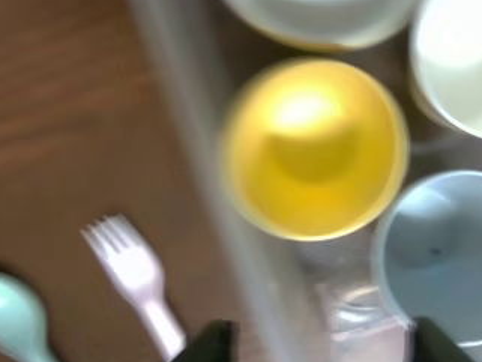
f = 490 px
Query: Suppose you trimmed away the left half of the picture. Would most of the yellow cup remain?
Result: yes
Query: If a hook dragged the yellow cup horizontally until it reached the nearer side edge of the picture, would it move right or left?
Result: right
